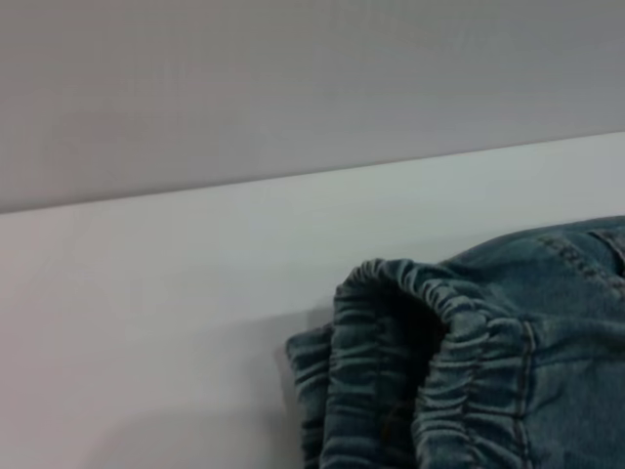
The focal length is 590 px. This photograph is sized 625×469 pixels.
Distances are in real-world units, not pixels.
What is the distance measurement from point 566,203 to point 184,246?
8.87 inches

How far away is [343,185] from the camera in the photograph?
347 millimetres

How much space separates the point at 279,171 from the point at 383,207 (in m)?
0.063

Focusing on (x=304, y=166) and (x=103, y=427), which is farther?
(x=304, y=166)

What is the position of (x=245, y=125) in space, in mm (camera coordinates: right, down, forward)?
(-31, -58, 304)

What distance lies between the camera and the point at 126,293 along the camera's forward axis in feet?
0.937

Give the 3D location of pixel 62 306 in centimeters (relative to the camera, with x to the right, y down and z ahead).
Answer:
(-11.3, 3.2, 27.8)

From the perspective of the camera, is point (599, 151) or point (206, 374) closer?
point (206, 374)

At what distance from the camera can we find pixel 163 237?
31.1 cm

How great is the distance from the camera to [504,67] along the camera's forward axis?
321 mm

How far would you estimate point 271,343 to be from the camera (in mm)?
277

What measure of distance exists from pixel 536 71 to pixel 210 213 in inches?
7.68

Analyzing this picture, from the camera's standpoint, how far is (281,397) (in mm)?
260

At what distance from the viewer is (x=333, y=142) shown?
330 millimetres

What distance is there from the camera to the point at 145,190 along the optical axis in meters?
0.322

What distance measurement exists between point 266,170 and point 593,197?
19.9cm

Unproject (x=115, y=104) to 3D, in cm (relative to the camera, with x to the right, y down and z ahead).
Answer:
(-8.7, -6.1, 27.5)

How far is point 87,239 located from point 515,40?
0.792 ft

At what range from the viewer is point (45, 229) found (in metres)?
0.306
